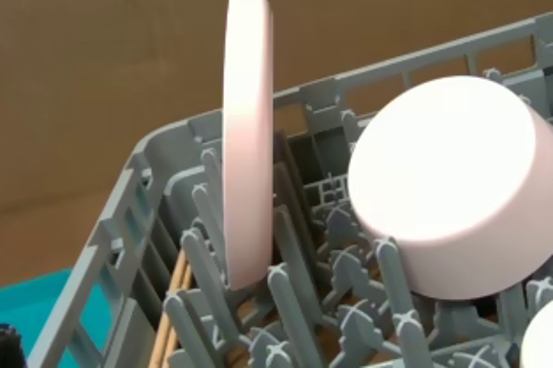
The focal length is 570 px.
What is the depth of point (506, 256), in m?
0.258
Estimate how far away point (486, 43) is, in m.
0.434
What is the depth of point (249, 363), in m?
0.340
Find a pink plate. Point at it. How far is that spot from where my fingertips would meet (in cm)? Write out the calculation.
Where the fingertips would meet: at (294, 357), depth ≈ 9.5 cm
Pink plate: at (249, 58), depth ≈ 27.2 cm
Forward = object depth - fingertip depth = 27.2 - 9.5 = 17.7 cm
Right of the fingertips ≈ -2.2 cm
Down from the fingertips ≈ -7.7 cm
Total distance = √(forward² + right² + down²) = √(17.7² + (-2.2)² + (-7.7)²) = 19.4 cm
